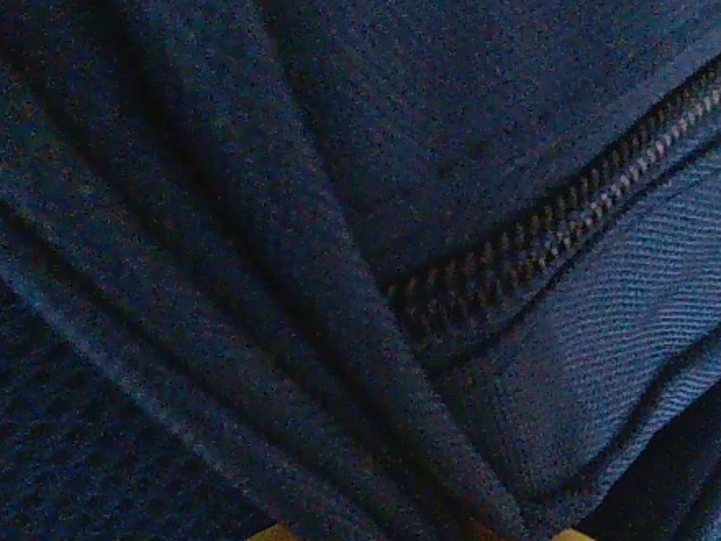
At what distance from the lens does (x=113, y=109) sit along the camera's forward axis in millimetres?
62

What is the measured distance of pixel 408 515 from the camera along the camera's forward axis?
2.79 inches

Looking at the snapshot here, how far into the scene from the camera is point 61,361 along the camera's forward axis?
7.6cm

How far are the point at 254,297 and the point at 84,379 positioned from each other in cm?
2.5

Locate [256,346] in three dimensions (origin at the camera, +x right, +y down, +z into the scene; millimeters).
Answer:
(-11, 8, 67)

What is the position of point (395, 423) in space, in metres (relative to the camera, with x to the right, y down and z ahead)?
(0.004, 0.017, 0.070)

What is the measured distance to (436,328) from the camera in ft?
0.246

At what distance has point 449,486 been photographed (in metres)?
0.072

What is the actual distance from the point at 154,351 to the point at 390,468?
0.096 feet

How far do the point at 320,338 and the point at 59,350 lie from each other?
31mm

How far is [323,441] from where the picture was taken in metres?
0.068

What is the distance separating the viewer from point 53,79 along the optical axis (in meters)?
0.060

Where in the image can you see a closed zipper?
(615, 177)

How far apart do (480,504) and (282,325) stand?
0.031m

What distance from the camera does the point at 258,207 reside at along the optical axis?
0.065 meters
